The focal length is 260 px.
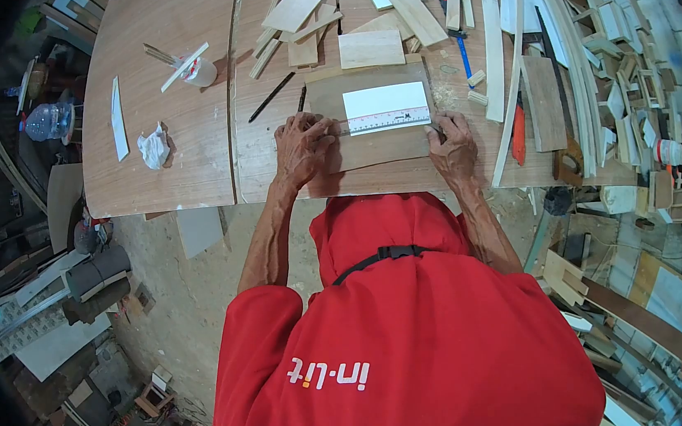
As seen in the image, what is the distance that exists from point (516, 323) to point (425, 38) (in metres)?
0.499

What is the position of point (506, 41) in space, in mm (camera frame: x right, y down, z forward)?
(367, -389, 382)

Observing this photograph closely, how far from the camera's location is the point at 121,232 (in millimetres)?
1525

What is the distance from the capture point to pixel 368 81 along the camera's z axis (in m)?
0.438

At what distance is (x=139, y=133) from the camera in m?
0.533

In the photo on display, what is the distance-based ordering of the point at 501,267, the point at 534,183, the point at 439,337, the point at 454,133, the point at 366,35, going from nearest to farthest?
the point at 439,337 < the point at 501,267 < the point at 454,133 < the point at 366,35 < the point at 534,183

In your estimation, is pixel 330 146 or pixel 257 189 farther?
pixel 257 189

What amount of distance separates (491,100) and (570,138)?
0.787ft

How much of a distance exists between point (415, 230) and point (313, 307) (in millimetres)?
195

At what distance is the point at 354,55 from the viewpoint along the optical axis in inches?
16.88

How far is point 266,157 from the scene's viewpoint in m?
0.514

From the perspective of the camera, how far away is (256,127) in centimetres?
49.8

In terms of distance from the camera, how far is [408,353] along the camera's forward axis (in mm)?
175

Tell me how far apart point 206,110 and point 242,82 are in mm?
112

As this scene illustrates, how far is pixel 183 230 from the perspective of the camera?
56.87 inches

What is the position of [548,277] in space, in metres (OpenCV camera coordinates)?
(1.372, 0.441, 1.234)

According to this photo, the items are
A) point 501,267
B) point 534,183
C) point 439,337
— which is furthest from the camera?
point 534,183

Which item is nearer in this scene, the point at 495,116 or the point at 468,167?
the point at 468,167

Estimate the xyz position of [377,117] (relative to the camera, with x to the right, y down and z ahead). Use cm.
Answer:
(6.6, -17.8, 44.7)

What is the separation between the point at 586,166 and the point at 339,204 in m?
0.654

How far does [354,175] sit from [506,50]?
1.511ft

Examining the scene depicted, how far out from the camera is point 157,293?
5.206 feet

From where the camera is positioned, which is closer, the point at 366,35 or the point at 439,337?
the point at 439,337
